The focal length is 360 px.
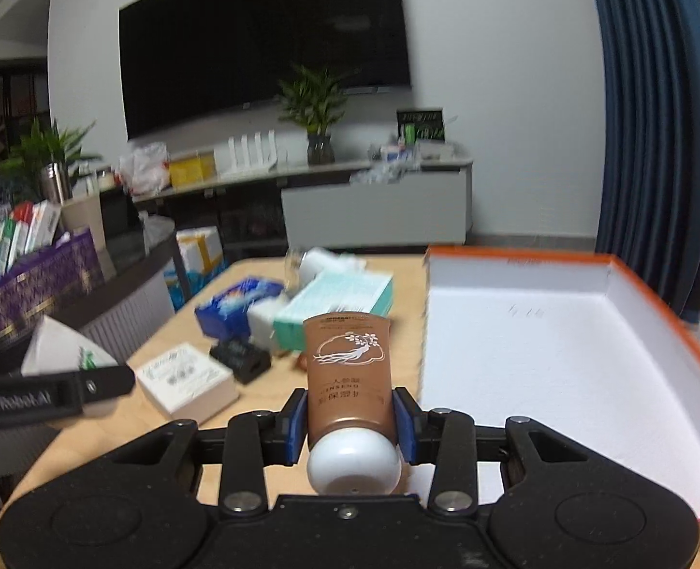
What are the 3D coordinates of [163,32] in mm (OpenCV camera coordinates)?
(-884, -1236, 1244)

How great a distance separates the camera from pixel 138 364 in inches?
12.40

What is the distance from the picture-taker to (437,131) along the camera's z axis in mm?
1342

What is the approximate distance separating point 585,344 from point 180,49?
184.4 centimetres

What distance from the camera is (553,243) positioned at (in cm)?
154.9

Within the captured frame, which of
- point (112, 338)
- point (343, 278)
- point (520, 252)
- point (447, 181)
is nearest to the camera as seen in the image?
point (343, 278)

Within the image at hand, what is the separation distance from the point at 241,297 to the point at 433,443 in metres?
0.300

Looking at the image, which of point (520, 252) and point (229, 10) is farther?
point (229, 10)

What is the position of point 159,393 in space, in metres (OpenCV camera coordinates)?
(-0.142, 0.079, 0.234)

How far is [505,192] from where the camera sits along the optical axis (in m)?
1.503

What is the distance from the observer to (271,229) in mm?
1389

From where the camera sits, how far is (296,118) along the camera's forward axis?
4.166 ft

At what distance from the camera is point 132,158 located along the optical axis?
127.8cm

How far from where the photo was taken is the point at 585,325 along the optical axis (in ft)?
0.999

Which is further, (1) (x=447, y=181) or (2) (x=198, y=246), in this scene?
(2) (x=198, y=246)

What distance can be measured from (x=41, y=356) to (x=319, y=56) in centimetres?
151.6

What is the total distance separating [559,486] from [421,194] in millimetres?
1118

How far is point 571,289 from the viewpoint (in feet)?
1.192

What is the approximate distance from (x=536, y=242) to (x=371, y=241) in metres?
0.904

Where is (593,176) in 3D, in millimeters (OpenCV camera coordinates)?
(1142, -531, 1361)

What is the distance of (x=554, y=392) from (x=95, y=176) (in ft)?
6.098

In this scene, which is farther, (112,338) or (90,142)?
(90,142)

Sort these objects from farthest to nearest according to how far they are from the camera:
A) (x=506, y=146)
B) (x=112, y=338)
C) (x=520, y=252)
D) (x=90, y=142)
(x=90, y=142) > (x=506, y=146) > (x=112, y=338) > (x=520, y=252)
